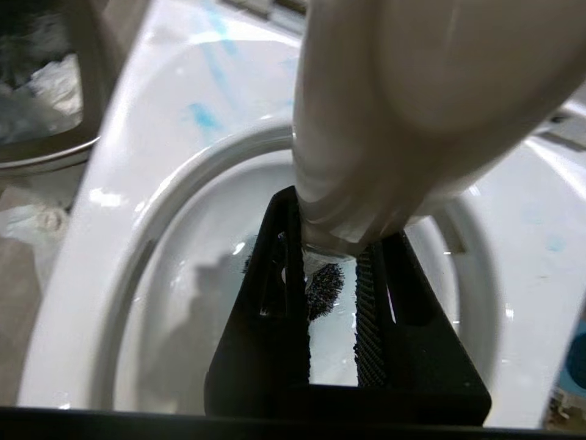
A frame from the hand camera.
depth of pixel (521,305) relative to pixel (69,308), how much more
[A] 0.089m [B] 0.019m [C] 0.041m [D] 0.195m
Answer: C
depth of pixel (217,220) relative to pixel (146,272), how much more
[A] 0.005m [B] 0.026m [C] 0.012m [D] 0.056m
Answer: D
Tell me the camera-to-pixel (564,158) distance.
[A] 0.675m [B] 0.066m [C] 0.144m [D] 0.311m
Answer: D
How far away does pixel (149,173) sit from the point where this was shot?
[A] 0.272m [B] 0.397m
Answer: A
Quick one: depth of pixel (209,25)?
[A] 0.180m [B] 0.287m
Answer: B
